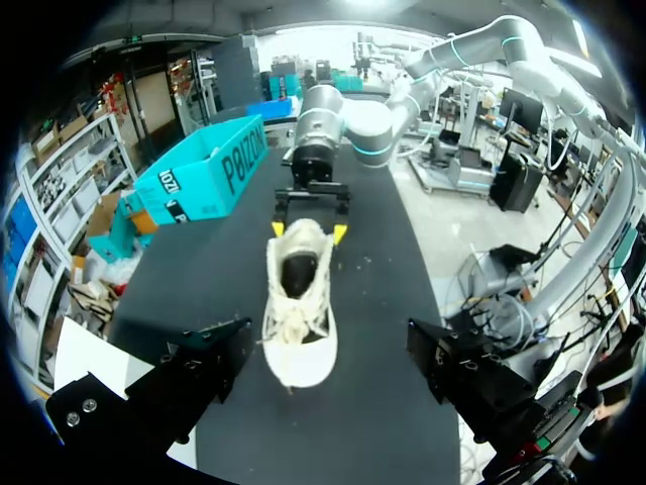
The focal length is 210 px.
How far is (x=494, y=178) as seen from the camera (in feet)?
5.168

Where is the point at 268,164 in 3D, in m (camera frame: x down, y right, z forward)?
(-0.279, -0.198, 0.651)

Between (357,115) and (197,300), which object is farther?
(357,115)

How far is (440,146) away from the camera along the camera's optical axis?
1.896 metres

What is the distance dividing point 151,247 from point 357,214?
0.528 m

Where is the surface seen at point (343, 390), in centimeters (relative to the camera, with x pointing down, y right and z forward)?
(18.4, 1.9, 23.2)

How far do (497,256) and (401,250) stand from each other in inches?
34.97

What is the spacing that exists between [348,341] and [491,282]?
2.958 feet

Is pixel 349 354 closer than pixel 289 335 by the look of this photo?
No

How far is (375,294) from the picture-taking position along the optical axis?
32.8 cm

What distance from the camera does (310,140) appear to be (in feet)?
1.129

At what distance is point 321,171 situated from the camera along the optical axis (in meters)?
0.342

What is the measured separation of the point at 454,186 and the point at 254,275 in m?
1.963

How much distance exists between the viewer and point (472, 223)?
5.008ft

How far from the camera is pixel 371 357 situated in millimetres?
262

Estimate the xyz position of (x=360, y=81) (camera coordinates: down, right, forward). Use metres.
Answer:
(-2.389, 0.459, 2.345)

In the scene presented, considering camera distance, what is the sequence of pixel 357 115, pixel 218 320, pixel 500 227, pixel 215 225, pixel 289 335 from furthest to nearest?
pixel 500 227
pixel 215 225
pixel 357 115
pixel 218 320
pixel 289 335

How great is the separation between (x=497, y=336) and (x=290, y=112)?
1.922 m

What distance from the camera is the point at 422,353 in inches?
3.13

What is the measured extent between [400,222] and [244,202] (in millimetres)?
379

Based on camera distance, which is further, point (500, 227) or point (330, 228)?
point (500, 227)

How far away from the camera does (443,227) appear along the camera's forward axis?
1.489 meters

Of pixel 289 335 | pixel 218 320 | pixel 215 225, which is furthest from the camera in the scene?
pixel 215 225
